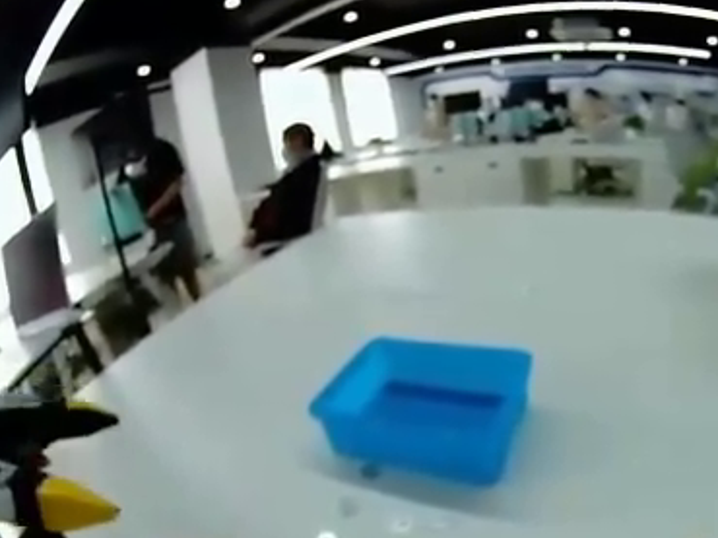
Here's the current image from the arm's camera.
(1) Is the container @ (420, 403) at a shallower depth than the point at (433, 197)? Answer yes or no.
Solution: Yes.
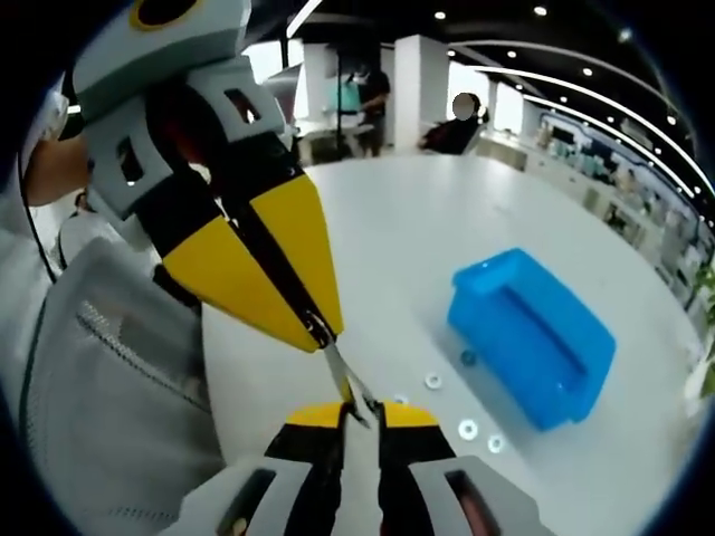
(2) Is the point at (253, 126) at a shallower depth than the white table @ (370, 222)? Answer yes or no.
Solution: Yes.
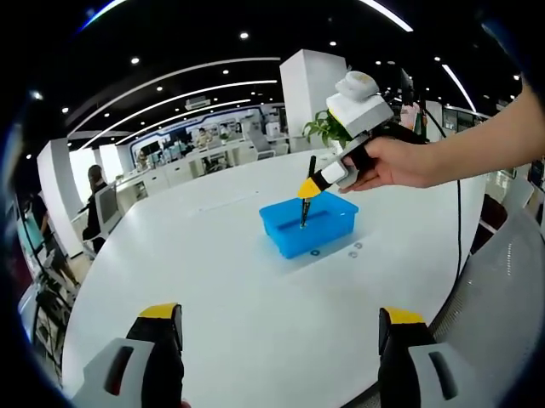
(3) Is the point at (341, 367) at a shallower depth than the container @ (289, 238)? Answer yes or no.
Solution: Yes.
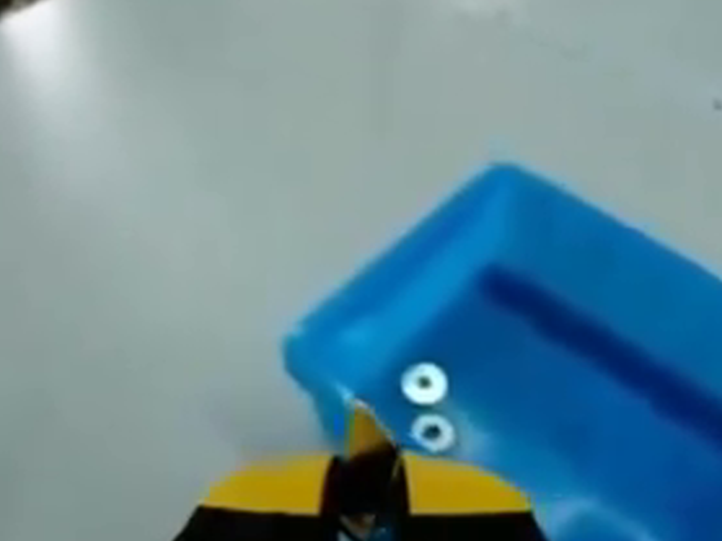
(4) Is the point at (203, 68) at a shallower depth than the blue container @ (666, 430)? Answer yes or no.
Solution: No.
